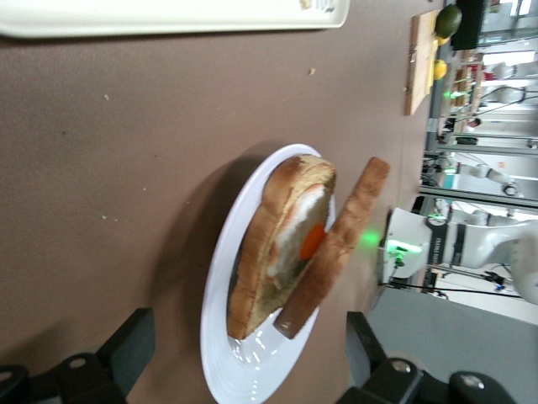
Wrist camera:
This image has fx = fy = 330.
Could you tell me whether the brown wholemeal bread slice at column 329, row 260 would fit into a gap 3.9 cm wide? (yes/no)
Yes.

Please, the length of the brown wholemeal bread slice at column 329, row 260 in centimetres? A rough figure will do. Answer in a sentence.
The maximum extent of the brown wholemeal bread slice at column 329, row 260 is roughly 16 cm.

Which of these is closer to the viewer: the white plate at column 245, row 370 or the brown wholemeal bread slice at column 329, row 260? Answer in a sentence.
Comparing the white plate at column 245, row 370 and the brown wholemeal bread slice at column 329, row 260, the smaller distance from the camera belongs to the brown wholemeal bread slice.

